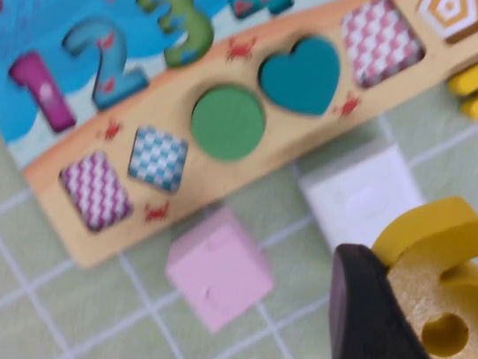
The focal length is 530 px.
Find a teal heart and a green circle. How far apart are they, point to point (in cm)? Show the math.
Teal heart: at (302, 75), depth ≈ 24.7 cm
Green circle: at (228, 121), depth ≈ 25.0 cm
Offset in the image plane ≈ 4.0 cm
Depth offset = 25.0 − 24.7 = 0.3 cm
Total distance = √(offset in the image plane² + depth offset²) = √(4.0² + 0.3²) = 4.0 cm
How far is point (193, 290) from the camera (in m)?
0.23
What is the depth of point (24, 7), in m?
0.25
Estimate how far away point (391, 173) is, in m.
0.24
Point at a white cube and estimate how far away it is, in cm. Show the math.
Pixel: (363, 195)
Edges: (316, 220), (410, 173)
Span in the image = √((410 − 316)² + (220 − 173)²) = 105 px
Physical span ≈ 4.6 cm
Distance from the camera = focal length × physical span ÷ span in the image = 530 × 4.6 ÷ 105 = 23.2 cm
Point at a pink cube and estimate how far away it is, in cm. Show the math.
Pixel: (219, 267)
Edges: (189, 230), (247, 308)
Span in the image = √((247 − 189)² + (308 − 230)²) = 97 px
Physical span ≈ 4.5 cm
Distance from the camera = focal length × physical span ÷ span in the image = 530 × 4.5 ÷ 97 = 24.6 cm
